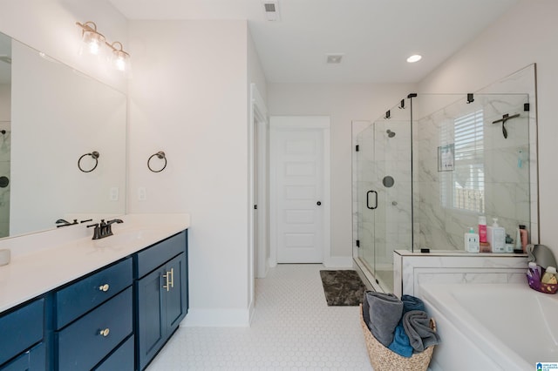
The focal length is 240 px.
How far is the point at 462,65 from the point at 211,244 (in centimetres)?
311

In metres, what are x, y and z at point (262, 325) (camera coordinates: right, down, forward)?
(-0.14, 1.21, 2.04)

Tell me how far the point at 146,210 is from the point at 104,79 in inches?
42.8

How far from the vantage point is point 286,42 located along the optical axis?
238cm

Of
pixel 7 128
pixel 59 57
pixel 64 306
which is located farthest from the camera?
pixel 59 57

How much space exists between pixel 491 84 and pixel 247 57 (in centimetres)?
221

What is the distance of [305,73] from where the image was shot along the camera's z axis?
309 centimetres

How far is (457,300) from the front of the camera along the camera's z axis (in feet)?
5.18

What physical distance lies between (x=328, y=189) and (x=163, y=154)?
7.26 feet

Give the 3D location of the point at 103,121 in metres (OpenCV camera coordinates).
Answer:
(-1.36, -0.50, 1.82)

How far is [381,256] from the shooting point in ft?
8.53

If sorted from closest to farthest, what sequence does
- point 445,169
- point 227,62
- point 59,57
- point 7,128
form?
point 7,128 < point 59,57 < point 227,62 < point 445,169

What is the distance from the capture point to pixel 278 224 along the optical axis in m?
3.52

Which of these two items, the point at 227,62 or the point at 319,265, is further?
the point at 319,265

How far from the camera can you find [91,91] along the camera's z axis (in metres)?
1.74

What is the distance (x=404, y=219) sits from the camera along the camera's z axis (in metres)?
2.30

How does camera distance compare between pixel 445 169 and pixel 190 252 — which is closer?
pixel 190 252

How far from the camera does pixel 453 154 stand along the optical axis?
2.33 metres

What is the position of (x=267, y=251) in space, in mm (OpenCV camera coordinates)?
(-167, 931, 3326)

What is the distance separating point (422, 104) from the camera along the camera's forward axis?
8.94ft

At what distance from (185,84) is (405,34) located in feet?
6.97

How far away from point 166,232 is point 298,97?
258 cm

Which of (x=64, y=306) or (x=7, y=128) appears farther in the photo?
(x=7, y=128)
